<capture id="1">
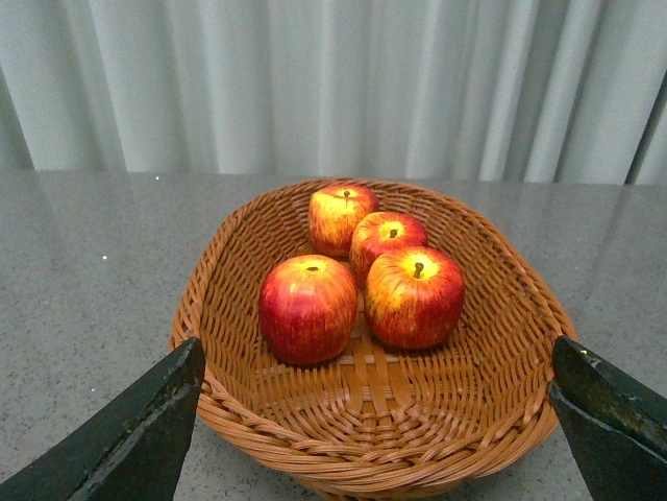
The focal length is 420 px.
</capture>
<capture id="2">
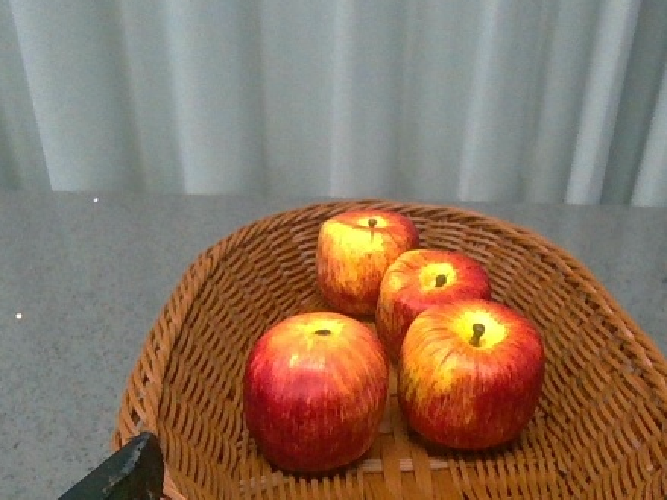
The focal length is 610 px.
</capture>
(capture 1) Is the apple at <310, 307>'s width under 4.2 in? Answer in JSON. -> {"value": true}
